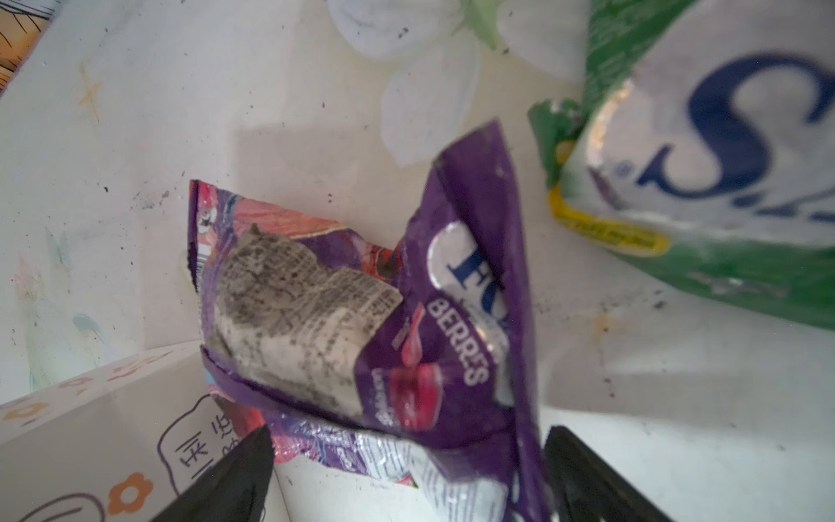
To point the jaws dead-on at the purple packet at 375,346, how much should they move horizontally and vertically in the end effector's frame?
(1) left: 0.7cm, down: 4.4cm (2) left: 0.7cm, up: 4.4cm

2

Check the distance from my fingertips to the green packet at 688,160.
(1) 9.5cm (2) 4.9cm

1

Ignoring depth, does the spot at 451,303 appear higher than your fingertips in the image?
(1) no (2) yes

2

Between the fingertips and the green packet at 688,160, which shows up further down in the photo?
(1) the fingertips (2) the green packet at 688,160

1

